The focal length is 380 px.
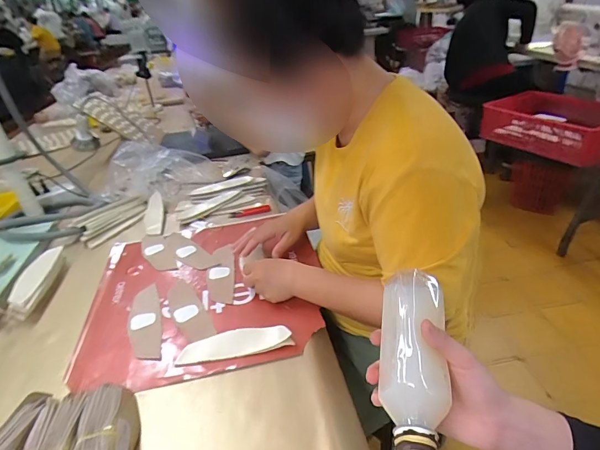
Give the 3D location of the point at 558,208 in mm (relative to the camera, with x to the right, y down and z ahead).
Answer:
(1359, -86, 2016)

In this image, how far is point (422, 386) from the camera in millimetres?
298

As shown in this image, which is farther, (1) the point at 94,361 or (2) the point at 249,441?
(1) the point at 94,361

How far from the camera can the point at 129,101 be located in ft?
5.97

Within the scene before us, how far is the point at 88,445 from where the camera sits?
0.41 m

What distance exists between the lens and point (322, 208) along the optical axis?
2.204ft

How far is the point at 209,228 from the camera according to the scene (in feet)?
2.87

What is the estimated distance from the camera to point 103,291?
0.71 meters

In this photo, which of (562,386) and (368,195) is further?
(562,386)

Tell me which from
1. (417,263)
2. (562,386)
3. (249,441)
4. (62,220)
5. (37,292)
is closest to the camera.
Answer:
(249,441)

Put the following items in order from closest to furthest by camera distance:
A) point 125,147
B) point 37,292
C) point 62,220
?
1. point 37,292
2. point 62,220
3. point 125,147

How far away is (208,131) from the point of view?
133.0cm

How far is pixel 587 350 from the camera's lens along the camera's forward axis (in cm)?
130.5

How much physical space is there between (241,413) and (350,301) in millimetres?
214

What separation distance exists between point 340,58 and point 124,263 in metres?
0.56

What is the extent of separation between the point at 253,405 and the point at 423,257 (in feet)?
0.95

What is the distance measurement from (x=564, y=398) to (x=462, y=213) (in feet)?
3.52

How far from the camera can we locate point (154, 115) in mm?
1720

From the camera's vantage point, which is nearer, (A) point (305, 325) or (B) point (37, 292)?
(A) point (305, 325)

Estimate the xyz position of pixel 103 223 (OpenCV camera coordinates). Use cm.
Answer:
(-44.1, -0.3, 86.2)

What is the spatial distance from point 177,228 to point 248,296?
30.5cm

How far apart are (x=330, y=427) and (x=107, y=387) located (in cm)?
27.8

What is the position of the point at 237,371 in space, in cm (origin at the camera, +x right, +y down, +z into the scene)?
(-8.7, 20.4, 53.5)
